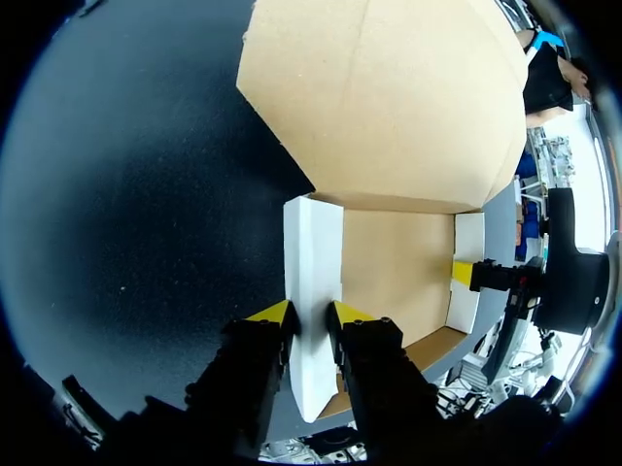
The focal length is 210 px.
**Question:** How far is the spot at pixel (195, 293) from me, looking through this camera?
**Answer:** ~10.2 centimetres

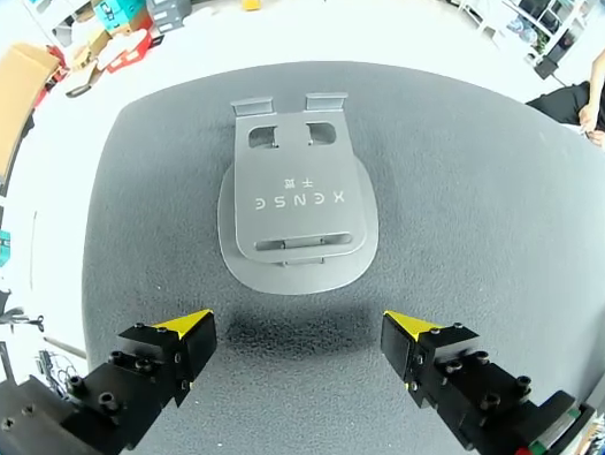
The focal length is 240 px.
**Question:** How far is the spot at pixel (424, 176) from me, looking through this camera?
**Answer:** ~13.2 centimetres

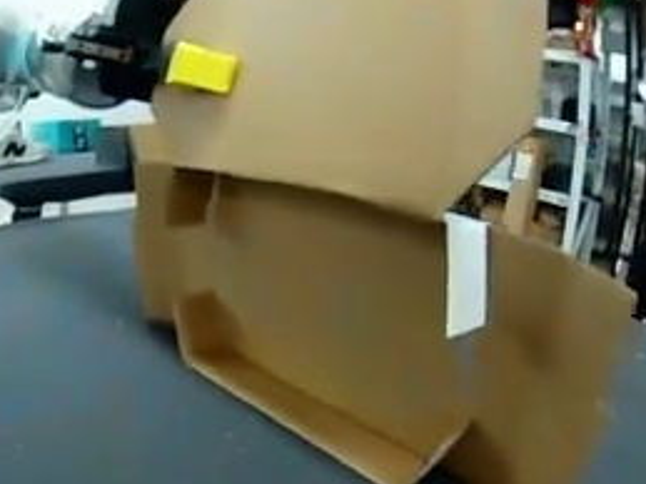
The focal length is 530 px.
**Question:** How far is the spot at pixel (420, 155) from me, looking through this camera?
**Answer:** ~20.8 centimetres

